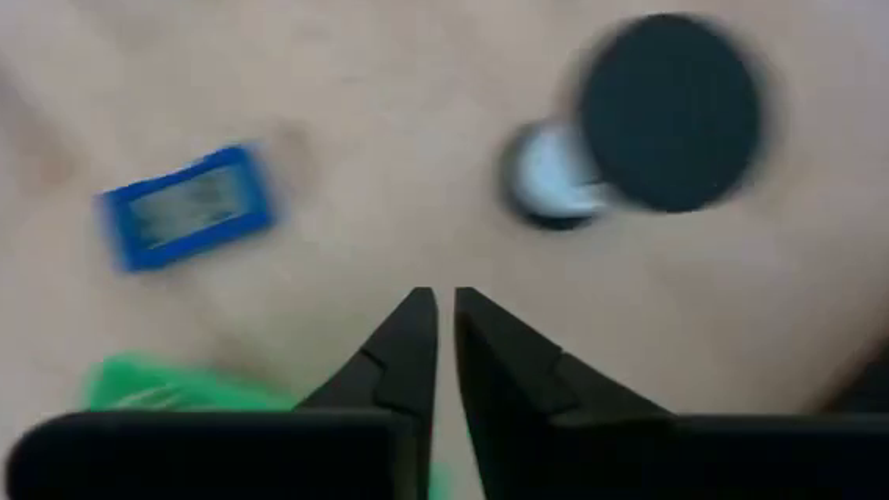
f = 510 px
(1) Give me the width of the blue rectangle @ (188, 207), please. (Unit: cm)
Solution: 3.4 centimeters
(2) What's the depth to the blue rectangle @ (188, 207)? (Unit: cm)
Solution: 20.1 centimeters
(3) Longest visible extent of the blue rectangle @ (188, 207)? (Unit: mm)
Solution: 64 millimeters
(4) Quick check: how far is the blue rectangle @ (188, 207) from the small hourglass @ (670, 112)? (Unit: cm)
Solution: 17.0 centimeters
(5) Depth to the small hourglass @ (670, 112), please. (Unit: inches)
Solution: 4.5 inches
